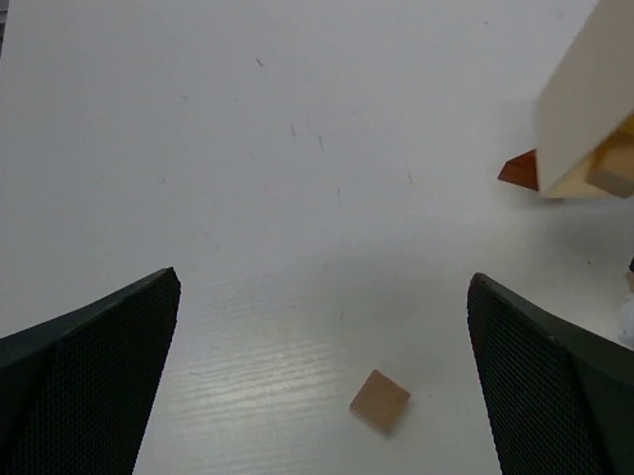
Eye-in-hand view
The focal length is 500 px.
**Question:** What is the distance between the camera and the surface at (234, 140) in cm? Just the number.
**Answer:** 45.4

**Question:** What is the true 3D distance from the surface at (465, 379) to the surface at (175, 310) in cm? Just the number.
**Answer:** 27.4

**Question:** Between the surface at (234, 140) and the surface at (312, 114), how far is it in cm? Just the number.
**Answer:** 7.6

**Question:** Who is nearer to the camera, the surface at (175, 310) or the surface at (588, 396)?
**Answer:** surface at (588, 396)

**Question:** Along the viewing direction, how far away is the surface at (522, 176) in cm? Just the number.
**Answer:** 42.3

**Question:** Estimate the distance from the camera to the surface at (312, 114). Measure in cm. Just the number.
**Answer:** 46.3

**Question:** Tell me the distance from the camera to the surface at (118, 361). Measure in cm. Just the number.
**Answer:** 11.4

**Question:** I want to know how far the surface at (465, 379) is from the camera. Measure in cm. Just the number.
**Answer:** 36.7

